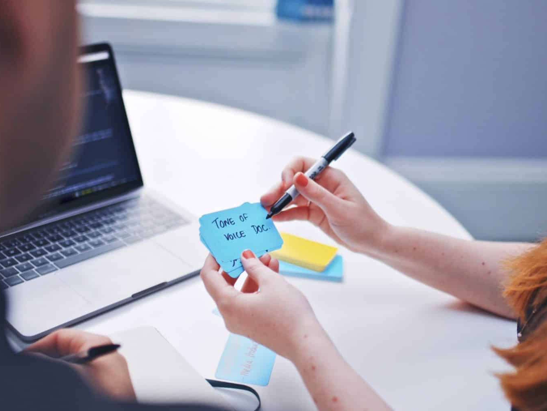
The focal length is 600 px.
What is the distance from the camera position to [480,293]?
2.91ft

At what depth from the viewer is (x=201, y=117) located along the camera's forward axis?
4.96ft

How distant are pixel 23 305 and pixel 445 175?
1881mm

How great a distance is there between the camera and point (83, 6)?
0.40 meters

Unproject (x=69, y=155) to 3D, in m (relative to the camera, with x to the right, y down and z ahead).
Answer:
(-0.32, -0.08, 0.96)

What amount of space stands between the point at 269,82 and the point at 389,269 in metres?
1.38

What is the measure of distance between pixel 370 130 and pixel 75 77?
189cm

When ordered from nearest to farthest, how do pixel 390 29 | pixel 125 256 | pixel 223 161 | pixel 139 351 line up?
pixel 139 351 < pixel 125 256 < pixel 223 161 < pixel 390 29

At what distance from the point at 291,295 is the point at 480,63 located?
173 cm

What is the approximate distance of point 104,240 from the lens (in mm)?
944

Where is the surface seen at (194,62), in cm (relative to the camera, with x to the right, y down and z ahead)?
(-28, -51, 216)

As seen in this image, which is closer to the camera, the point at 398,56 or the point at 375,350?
the point at 375,350

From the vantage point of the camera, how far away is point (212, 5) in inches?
86.3

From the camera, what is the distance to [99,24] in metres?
2.05

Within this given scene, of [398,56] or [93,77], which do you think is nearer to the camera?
[93,77]

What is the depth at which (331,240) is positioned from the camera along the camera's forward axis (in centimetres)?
102

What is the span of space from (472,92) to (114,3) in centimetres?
133

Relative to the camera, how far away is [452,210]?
2455mm

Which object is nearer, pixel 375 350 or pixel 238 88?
pixel 375 350

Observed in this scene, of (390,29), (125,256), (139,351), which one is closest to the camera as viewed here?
(139,351)

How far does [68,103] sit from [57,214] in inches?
25.0

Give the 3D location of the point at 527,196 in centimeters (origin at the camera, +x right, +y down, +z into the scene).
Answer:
(105, -4, 243)

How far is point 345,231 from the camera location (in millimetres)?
938
